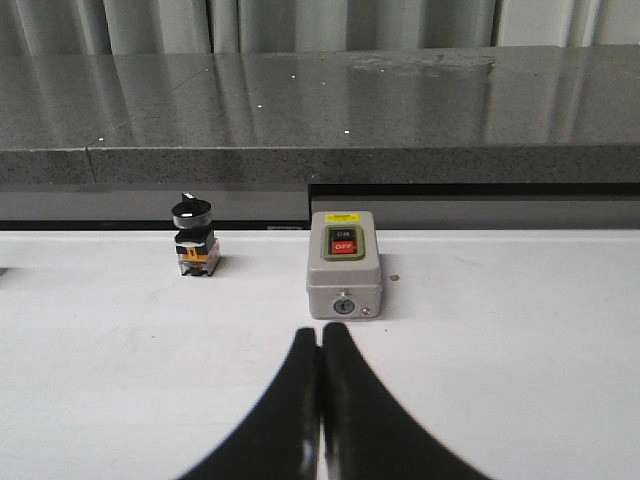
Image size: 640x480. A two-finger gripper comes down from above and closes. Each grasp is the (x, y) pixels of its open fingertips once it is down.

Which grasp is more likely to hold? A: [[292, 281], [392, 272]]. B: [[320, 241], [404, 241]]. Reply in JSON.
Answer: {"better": "A", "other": "finger_hits_object"}

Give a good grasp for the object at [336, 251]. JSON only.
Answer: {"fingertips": [[297, 267], [388, 267]]}

